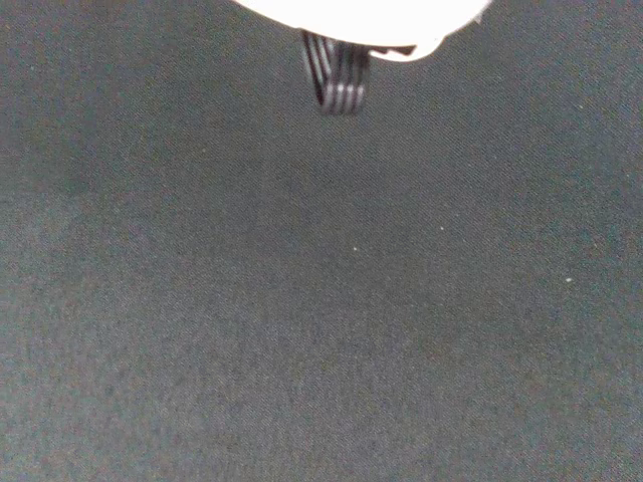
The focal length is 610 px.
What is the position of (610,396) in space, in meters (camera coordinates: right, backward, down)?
(0.093, -0.201, 0.050)

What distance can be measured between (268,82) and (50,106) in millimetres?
81

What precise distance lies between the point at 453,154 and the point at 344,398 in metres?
0.092

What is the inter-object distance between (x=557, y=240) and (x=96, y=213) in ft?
0.527

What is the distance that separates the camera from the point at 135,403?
0.223 meters

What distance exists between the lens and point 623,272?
20.1 cm

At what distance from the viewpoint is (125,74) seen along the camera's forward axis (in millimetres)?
222

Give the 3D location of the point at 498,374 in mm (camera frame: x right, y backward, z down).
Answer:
(58, -206, 44)

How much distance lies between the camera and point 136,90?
22.2cm

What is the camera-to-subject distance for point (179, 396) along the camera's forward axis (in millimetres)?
221

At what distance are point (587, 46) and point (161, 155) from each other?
0.149 m

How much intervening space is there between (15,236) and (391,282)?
13.9cm

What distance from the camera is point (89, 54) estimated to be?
22.4cm

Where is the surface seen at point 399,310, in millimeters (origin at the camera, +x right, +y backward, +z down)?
(26, -210, 24)

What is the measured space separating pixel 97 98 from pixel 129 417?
116 mm

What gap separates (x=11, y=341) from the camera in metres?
0.229

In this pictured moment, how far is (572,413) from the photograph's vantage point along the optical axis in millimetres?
203

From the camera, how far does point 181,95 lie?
0.220 m
